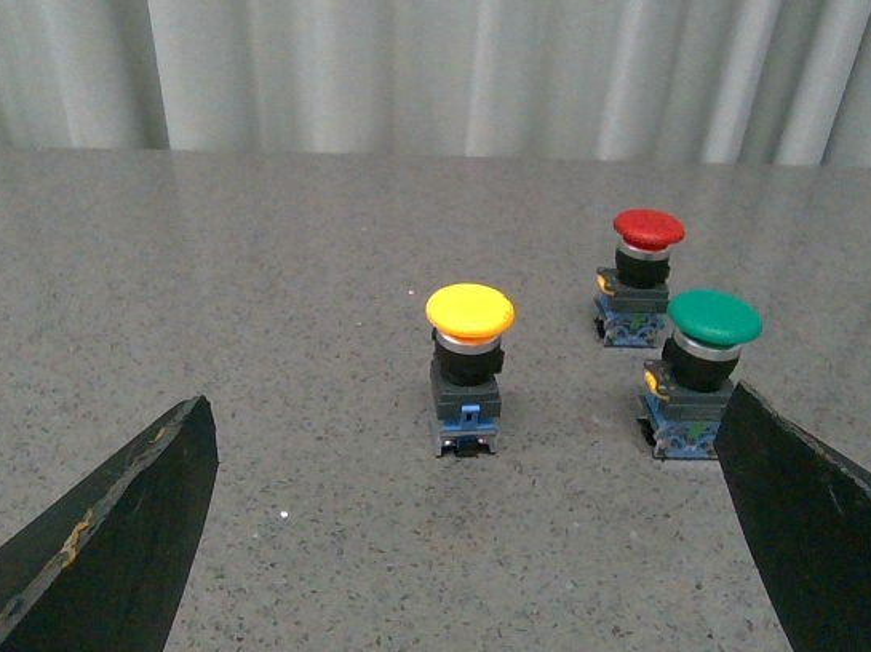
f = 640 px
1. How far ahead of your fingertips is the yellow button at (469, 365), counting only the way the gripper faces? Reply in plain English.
About 14.7 cm, forward only.
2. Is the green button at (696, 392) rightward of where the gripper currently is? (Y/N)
Y
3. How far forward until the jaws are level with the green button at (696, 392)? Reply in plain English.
14.5 cm more.
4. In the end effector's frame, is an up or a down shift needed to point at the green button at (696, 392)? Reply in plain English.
In the gripper's frame, pointing straight at the green button at (696, 392) requires the gripper to move down.
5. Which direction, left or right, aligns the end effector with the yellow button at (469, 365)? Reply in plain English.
I'd say right.
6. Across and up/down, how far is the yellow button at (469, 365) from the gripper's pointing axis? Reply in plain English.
Move the gripper 2.2 cm to the right and 10.4 cm down.
